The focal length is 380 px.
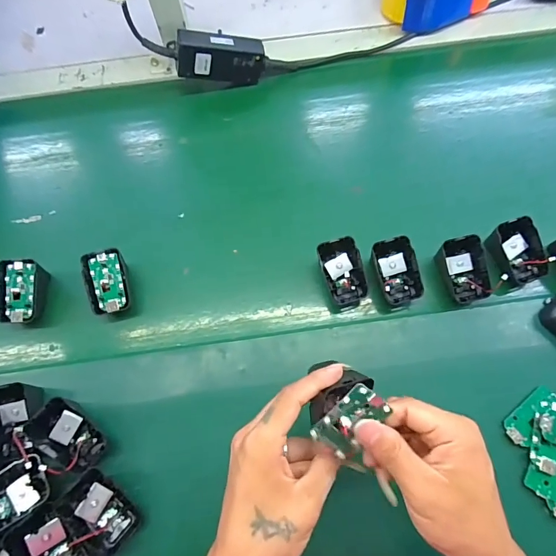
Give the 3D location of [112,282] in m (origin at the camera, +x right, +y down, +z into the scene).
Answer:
(-0.183, 0.005, 0.417)

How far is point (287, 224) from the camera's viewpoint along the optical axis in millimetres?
582

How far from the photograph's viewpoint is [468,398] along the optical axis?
1.263 feet

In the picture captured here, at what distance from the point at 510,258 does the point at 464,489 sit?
27.7cm

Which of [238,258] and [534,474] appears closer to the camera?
[534,474]

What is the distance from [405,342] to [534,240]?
18.2 cm

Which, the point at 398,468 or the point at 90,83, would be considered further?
the point at 90,83

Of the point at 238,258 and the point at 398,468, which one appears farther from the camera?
the point at 238,258

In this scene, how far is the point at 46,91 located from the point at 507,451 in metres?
0.743

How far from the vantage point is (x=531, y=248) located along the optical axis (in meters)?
0.419

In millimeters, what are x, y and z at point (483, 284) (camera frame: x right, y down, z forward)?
(223, 7, 411)

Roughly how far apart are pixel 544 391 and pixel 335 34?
0.553 metres

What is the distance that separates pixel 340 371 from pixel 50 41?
699 mm

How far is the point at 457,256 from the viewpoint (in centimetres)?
42.0

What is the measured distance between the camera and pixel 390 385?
0.391 m

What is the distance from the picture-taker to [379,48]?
0.575m

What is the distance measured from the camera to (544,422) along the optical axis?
14.05 inches

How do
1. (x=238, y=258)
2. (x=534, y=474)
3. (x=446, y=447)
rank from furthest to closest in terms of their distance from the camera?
(x=238, y=258), (x=534, y=474), (x=446, y=447)

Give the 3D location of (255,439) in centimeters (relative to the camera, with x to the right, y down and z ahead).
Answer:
(-1.5, 10.6, 25.0)

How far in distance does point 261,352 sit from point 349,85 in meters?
0.439

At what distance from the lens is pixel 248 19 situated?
60.8 cm

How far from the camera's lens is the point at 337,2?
612mm

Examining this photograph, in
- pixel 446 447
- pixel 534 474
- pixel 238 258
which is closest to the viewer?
pixel 446 447
